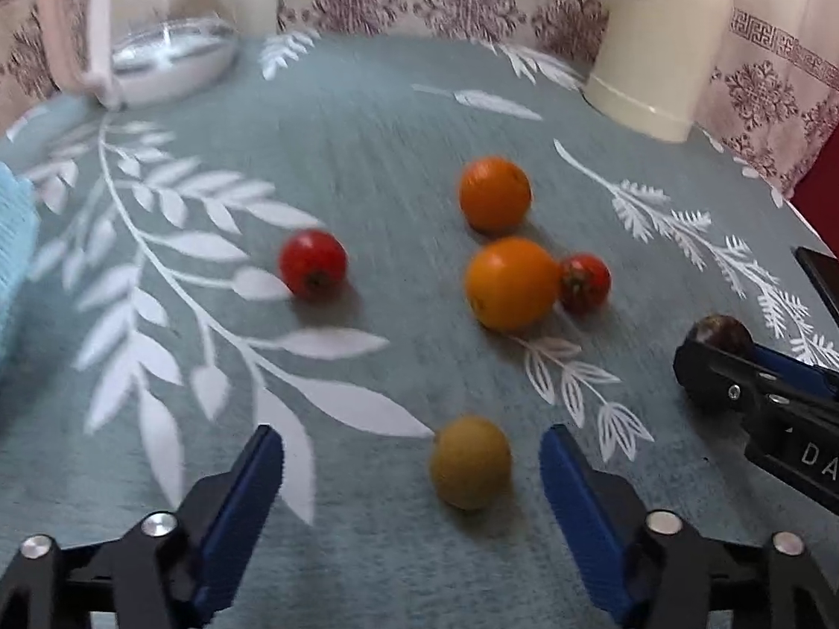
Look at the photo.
Question: Which is nearer to us in this shot, the small yellow-brown fruit or the cream thermos? Reply in plain English.
Answer: The small yellow-brown fruit is closer.

Question: Is the small yellow-brown fruit's width bigger than 2 inches?
Answer: no

Question: how far the cream thermos located at x=667, y=30 from the small yellow-brown fruit located at x=471, y=462
Reply in plain English.
Answer: roughly 16.6 inches

Question: depth from camera for the dark purple mangosteen
Reply in plain English.
Answer: The depth is 6.3 inches.

